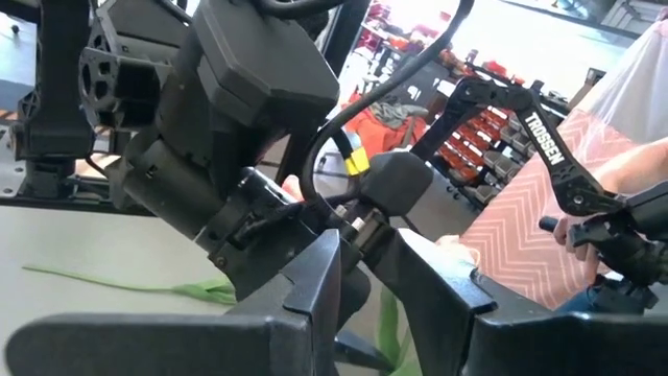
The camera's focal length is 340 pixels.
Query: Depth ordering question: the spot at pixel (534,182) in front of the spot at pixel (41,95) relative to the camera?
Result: no
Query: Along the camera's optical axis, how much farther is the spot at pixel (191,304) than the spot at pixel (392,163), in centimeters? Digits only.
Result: 27
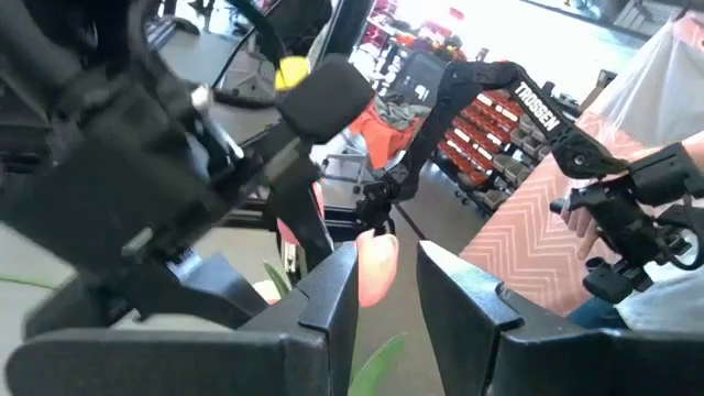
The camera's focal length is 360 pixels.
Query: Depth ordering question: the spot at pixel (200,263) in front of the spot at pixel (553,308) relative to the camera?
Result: yes
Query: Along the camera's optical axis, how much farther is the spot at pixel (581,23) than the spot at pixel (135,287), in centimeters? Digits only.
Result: 406
